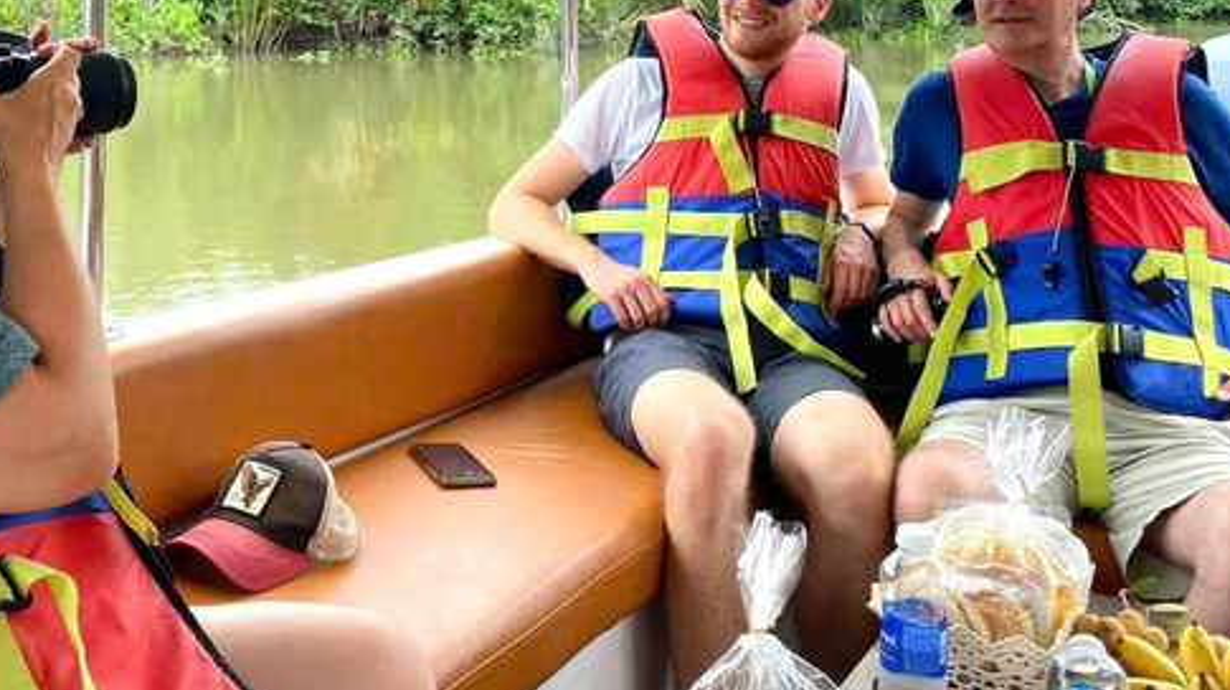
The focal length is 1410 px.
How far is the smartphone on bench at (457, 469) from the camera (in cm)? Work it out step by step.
Opposite edges: (408, 448), (496, 485)
Real span ≈ 17.2 cm
Apparent span = sqrt((496 - 408)^2 + (485 - 448)^2) = 95 px
Distance from the camera = focal length * real span / apparent span = 1410 * 17.2 / 95 = 255.3 cm
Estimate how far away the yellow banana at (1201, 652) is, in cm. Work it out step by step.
Opposite edges: (1190, 623), (1190, 679)
Real span ≈ 6.4 cm
Apparent span = 679 - 623 = 56 px
Distance from the camera = focal length * real span / apparent span = 1410 * 6.4 / 56 = 161.1 cm
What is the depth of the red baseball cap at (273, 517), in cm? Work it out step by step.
Opposite edges: (165, 555), (339, 490)
Real span ≈ 27.8 cm
Apparent span = sqrt((339 - 165)^2 + (555 - 490)^2) = 186 px
Distance from the camera = focal length * real span / apparent span = 1410 * 27.8 / 186 = 210.7 cm
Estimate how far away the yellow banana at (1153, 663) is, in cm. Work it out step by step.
Opposite edges: (1119, 641), (1188, 684)
Real span ≈ 9.6 cm
Apparent span = sqrt((1188 - 1119)^2 + (684 - 641)^2) = 81 px
Distance from the camera = focal length * real span / apparent span = 1410 * 9.6 / 81 = 167.1 cm
